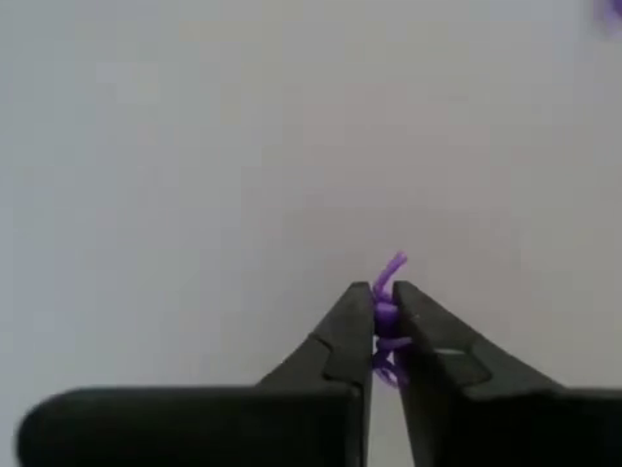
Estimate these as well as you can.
how far away is the point at column 157, row 197 from the camera in this shot
In centimeters, please. Roughly is fine.
Answer:
14 cm
Tell me how far it is between the point at column 299, row 244 and the point at column 62, row 191. In centimeters, please. Roughly is fine.
Answer:
8 cm
How far apart, point to point, are the point at column 500, row 286 and the point at column 157, row 197 in centimeters? Roughly is fine.
Answer:
12 cm
What distance separates the point at column 227, row 372 from the camera in centimeters? Roughly is fine.
Answer:
14 cm
Depth to the point at column 299, row 244, please. In centimeters, please. Roughly is fine.
Answer:
14 cm
